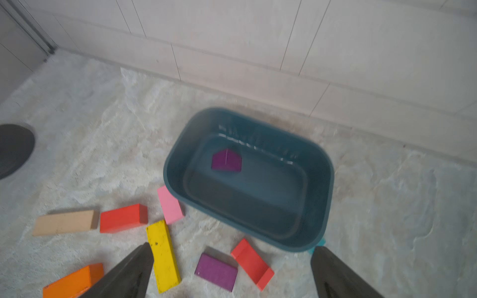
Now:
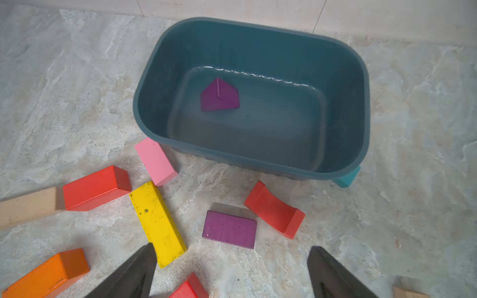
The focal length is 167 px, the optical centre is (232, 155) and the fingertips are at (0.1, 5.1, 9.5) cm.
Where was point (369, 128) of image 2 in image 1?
[327, 217]
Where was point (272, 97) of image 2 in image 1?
[267, 169]
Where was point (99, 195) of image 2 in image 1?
[124, 225]
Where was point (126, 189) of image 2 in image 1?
[144, 222]
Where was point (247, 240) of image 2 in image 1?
[227, 284]
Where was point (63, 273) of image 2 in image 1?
[89, 282]
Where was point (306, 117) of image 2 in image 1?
[290, 190]
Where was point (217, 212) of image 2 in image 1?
[209, 255]
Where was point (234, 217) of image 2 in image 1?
[221, 263]
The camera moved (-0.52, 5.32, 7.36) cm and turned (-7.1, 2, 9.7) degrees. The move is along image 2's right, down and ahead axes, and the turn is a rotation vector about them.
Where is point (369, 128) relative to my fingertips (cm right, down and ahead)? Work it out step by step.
Same point in image 1: (327, 217)
Lens distortion: small, but non-square pixels can throw off triangulation
Depth by eye ≈ 16.5 cm
Right of the camera ≈ 13.5 cm
Down from the camera ≈ -2.5 cm
Offset = (right, down, depth) - fingertips = (13.5, -2.5, 16.5) - (0.1, 5.1, 9.5) = (13.4, -7.6, 7.0) cm
Between the fingers? no
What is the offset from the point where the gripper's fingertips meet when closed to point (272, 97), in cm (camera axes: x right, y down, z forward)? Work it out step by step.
Same point in image 1: (267, 169)
Lens distortion: small, but non-square pixels can throw off triangulation
Depth by eye ≈ 25.3 cm
Right of the camera ≈ 6.1 cm
Down from the camera ≈ -8.1 cm
Offset = (right, down, depth) - fingertips = (6.1, -8.1, 25.3) - (0.1, 5.1, 9.5) = (6.0, -13.2, 15.8) cm
Between the fingers? no
